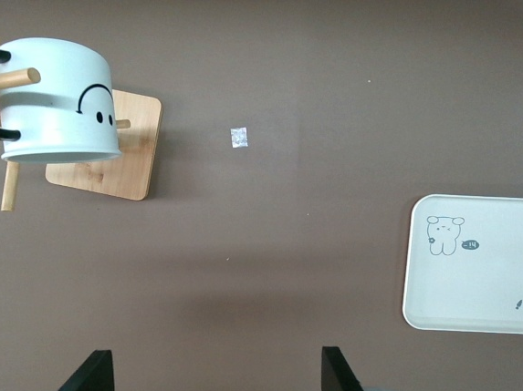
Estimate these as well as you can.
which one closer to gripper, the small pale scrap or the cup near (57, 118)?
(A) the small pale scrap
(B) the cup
B
